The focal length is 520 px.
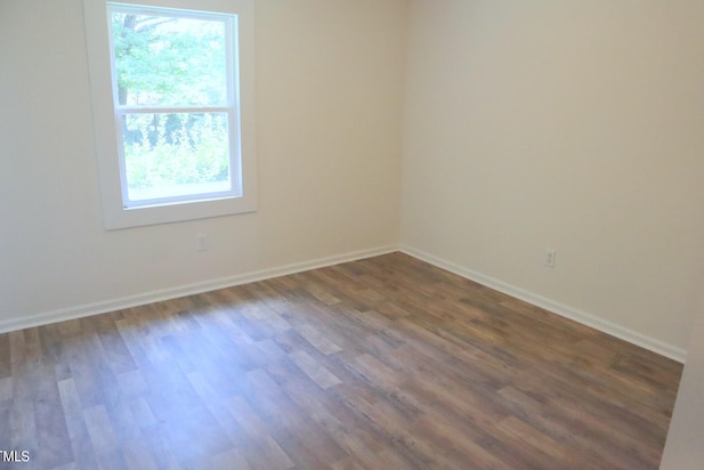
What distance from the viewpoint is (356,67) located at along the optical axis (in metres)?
4.20

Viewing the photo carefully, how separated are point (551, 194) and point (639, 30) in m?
1.10

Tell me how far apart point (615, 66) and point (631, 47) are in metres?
0.13

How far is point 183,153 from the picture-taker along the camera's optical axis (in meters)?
3.63

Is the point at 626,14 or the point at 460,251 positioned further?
the point at 460,251

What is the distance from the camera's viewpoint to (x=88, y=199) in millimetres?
3253

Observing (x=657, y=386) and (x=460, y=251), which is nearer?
(x=657, y=386)

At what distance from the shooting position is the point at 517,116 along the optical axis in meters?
3.62

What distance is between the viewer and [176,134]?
356 cm

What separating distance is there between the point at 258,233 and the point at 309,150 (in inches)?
30.5

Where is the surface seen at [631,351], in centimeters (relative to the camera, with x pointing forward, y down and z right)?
(304, 69, 165)

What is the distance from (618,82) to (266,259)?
107 inches

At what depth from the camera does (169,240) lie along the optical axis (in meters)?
3.62

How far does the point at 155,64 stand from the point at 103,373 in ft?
6.42

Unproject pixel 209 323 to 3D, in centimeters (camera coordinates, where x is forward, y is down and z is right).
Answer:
(331, 57, -91)

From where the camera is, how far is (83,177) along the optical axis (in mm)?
3214

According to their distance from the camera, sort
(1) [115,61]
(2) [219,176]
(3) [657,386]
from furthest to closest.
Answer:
(2) [219,176], (1) [115,61], (3) [657,386]

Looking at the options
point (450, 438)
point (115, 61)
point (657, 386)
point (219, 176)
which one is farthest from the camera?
point (219, 176)

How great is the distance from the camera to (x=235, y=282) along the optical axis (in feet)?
13.0

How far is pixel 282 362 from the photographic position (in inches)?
112

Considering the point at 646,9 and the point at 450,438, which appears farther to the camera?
the point at 646,9

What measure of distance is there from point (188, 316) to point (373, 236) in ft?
6.17

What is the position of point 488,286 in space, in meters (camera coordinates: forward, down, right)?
(4.00, 0.40, 1.06)
